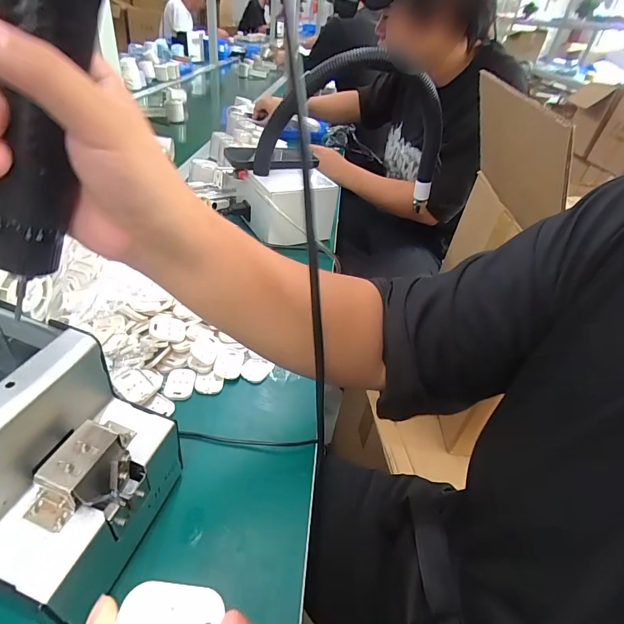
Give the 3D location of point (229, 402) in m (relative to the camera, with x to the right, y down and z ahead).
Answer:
(-0.090, 0.097, 0.409)

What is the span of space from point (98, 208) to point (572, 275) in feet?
0.874

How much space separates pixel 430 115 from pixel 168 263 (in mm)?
556

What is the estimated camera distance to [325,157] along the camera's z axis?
861 millimetres

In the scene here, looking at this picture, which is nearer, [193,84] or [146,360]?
[146,360]

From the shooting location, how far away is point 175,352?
0.427 metres

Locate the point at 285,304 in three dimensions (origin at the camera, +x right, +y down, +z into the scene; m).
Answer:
(-0.019, -0.005, 0.270)

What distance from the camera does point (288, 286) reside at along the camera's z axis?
27.2 centimetres

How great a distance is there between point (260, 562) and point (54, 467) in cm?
19.4

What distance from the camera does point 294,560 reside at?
0.331 m

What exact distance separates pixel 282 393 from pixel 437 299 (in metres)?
0.211

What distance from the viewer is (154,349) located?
16.27 inches

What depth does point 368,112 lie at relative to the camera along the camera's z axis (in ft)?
3.337

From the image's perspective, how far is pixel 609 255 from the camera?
0.705ft

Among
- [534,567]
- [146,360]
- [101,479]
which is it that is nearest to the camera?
[534,567]

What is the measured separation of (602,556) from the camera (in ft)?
0.603

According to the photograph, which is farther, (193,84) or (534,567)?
(193,84)

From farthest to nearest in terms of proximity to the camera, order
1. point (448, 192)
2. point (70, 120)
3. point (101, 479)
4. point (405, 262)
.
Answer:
point (405, 262) > point (448, 192) > point (101, 479) > point (70, 120)

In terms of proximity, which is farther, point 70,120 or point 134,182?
point 134,182

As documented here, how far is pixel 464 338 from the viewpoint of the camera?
26.7 cm

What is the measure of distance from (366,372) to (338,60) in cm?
44.7

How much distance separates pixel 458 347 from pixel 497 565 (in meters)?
0.136

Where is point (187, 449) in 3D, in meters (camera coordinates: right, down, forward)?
(-0.119, 0.132, 0.363)
